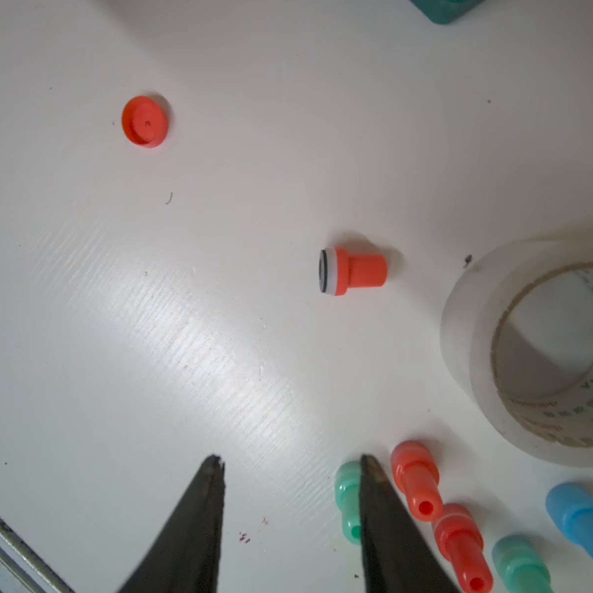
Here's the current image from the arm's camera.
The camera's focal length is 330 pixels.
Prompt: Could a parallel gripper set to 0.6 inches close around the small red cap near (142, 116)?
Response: no

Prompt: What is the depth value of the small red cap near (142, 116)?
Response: 8 inches

